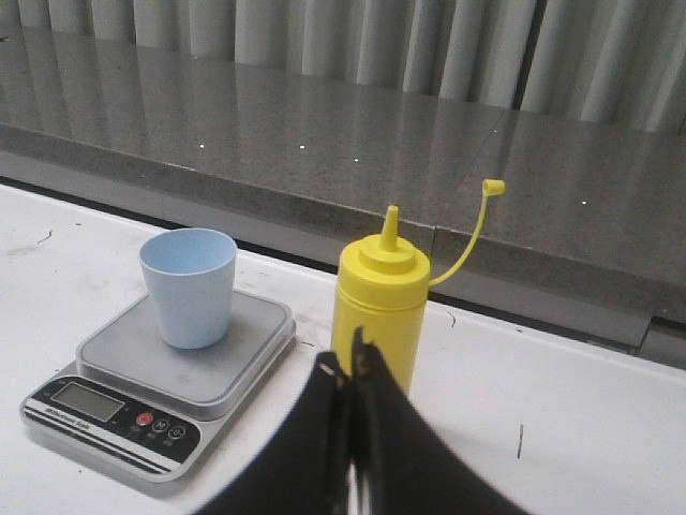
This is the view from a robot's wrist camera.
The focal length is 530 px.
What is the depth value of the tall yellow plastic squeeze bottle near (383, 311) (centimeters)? 35.2 cm
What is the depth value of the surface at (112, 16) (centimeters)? 134.0 cm
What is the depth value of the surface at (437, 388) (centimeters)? 48.4 cm
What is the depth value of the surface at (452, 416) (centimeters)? 45.5 cm
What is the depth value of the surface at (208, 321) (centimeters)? 43.2 cm
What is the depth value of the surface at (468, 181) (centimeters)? 68.9 cm
